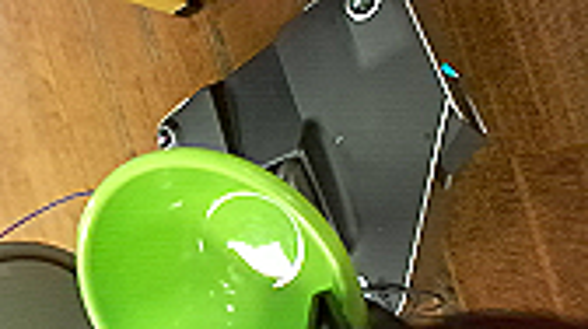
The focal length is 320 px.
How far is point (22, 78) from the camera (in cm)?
177.6
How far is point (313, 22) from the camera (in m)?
0.53
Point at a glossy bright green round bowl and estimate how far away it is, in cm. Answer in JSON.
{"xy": [211, 250], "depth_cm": 17.5}
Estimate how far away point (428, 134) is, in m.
0.45
